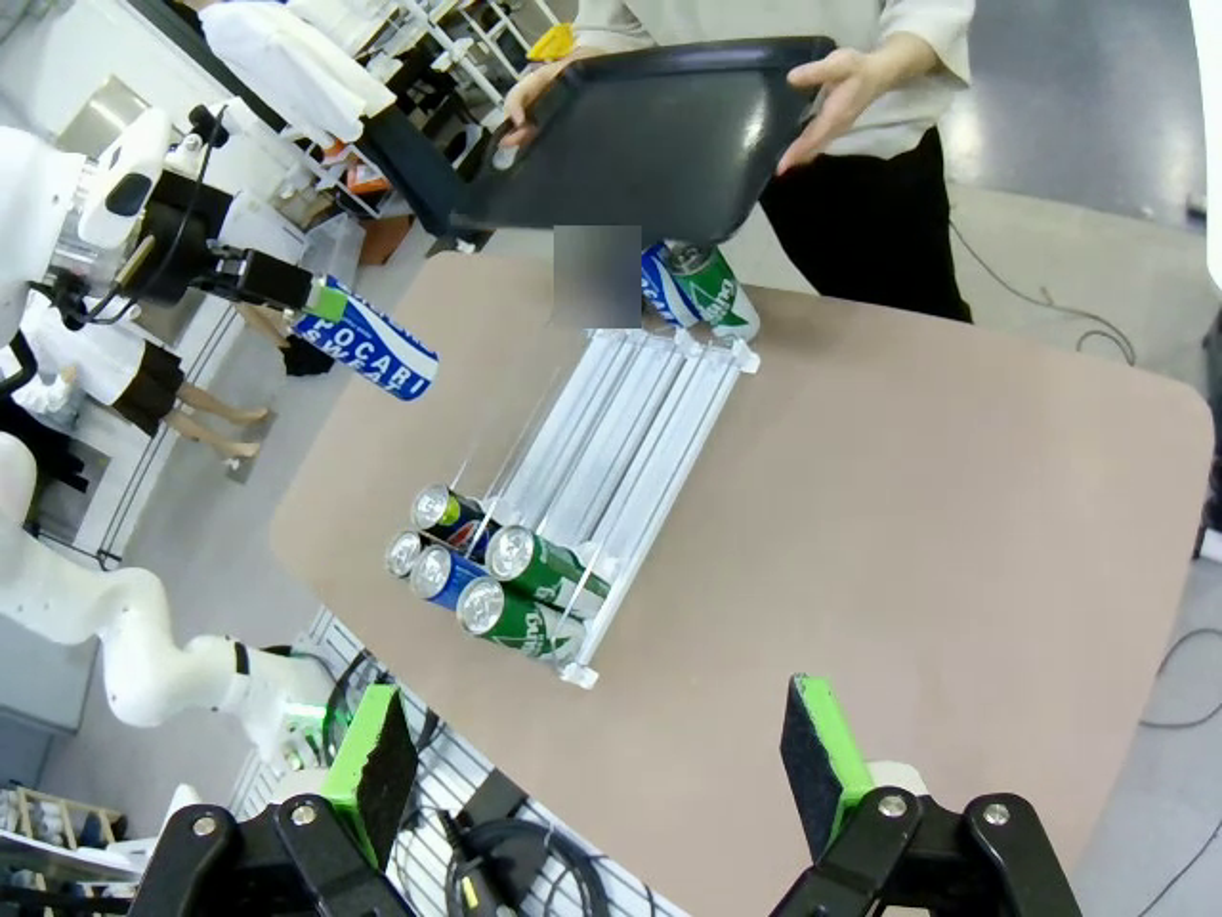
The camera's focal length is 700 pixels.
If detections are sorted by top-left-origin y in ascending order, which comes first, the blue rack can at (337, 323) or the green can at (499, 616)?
the blue rack can
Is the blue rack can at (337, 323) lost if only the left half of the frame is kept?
no
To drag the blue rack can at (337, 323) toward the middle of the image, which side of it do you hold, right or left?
right
